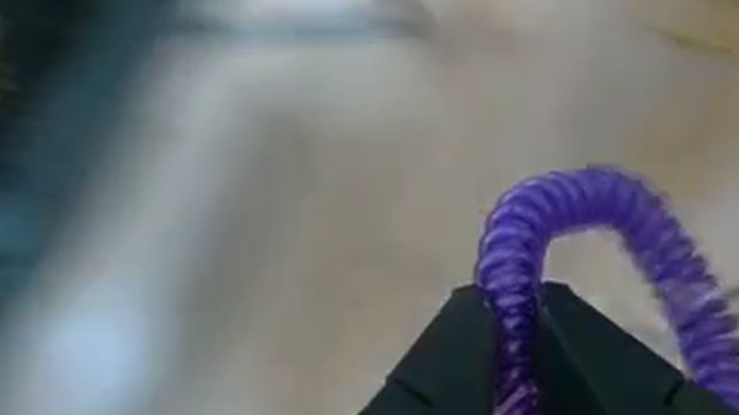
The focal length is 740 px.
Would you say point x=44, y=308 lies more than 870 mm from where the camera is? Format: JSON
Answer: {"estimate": false}
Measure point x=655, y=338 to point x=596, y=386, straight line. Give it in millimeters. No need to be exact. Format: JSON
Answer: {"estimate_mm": 224}
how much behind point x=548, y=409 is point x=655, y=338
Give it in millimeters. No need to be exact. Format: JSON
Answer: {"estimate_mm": 188}
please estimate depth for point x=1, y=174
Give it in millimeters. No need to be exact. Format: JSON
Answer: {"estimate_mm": 306}
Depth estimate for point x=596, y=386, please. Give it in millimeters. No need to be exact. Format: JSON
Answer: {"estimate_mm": 73}
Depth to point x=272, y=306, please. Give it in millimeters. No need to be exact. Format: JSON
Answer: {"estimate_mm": 387}
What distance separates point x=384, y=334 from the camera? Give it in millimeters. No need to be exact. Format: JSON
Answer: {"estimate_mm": 343}
